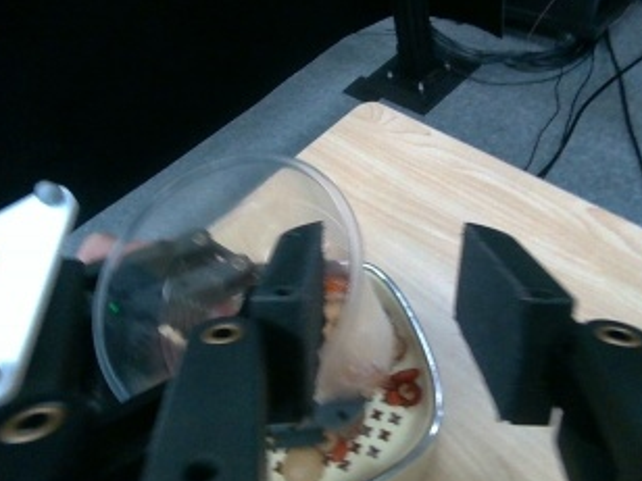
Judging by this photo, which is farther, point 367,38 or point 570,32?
point 367,38

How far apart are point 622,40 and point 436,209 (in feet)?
4.651

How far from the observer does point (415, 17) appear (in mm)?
1389

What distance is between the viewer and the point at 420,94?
1513 mm

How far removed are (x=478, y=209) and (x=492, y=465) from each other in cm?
24.5

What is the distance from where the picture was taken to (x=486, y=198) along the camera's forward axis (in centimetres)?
46.8

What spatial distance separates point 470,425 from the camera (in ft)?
1.141

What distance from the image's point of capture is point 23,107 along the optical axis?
42.33 inches

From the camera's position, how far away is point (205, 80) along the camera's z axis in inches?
51.38

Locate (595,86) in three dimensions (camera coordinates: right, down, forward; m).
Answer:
(0.841, -0.474, 1.335)

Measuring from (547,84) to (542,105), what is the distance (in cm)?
9.9

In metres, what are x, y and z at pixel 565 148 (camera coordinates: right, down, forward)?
(0.688, -0.258, 1.229)

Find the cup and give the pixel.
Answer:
(176, 263)

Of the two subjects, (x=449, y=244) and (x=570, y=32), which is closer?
(x=449, y=244)

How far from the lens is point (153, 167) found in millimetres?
1347

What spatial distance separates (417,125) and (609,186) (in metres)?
0.841

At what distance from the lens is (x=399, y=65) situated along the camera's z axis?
5.161ft

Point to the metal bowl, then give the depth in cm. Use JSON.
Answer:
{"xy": [422, 407], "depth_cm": 25.7}

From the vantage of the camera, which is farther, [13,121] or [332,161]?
[13,121]
